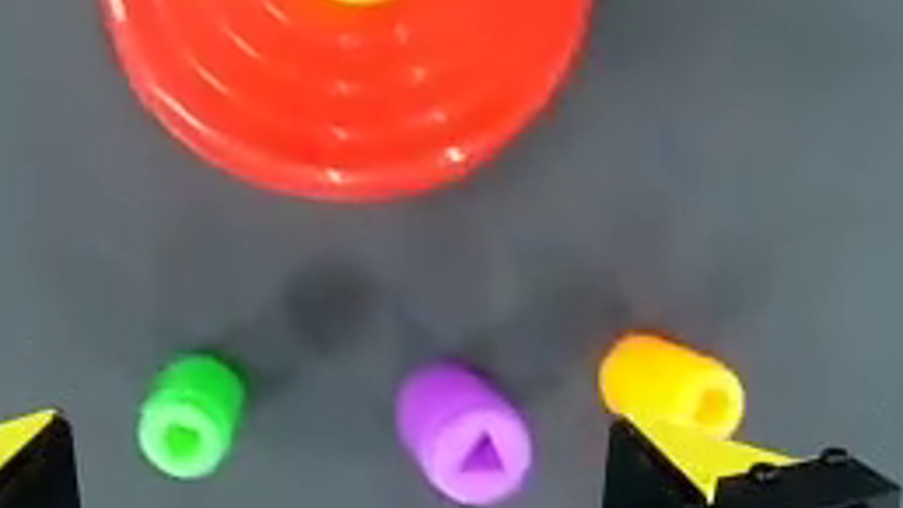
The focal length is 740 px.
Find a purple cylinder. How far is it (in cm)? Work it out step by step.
Location: (467, 436)
Endpoints: (421, 463), (507, 402)
Size in the image = sqrt((507 - 421)^2 + (463 - 402)^2) = 105 px
True size ≈ 3.0 cm
Depth = focal length * true size / size in the image = 740 * 3.0 / 105 = 21.1 cm
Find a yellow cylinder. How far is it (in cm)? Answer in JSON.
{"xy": [645, 380], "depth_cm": 23.2}
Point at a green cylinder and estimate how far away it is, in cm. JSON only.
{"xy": [187, 418], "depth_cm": 18.9}
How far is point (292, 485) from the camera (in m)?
0.240
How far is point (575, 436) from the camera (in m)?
0.252
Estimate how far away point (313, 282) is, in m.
0.248
